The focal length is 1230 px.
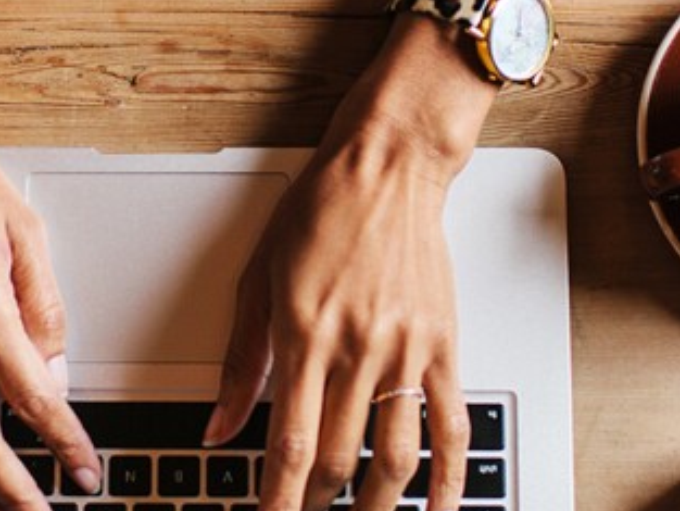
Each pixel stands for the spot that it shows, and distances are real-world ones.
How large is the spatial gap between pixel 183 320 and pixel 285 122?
14cm

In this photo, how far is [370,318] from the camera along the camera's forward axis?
2.18 feet

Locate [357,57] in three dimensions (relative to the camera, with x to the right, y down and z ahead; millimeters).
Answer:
(9, -117, 752)

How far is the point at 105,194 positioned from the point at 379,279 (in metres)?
0.17

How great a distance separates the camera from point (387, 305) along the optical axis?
2.20ft

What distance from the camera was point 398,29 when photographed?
0.72 metres

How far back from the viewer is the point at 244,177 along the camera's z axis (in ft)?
2.35

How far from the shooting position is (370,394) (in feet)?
2.19

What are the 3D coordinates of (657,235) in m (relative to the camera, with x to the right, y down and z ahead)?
(0.18, -0.01, 0.75)

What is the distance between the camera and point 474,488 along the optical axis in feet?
2.26

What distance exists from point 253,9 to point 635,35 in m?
0.23

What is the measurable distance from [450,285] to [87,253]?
0.67 ft

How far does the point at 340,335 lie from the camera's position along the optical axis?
66 centimetres

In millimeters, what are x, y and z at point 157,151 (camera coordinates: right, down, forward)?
(-108, -62, 727)

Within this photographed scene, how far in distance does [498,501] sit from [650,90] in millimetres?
249

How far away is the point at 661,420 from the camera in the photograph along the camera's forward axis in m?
0.73

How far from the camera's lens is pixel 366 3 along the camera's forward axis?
757 millimetres

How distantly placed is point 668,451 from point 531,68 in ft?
0.76
